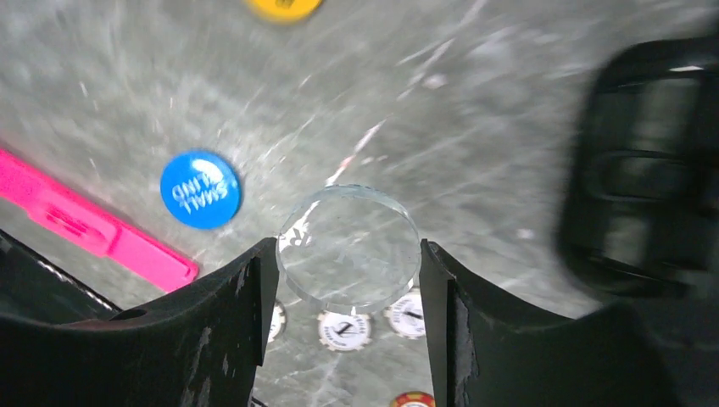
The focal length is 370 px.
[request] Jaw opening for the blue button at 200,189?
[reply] About 5.2 centimeters across.
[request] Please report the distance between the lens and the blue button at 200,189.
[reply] Close to 22.8 centimeters.
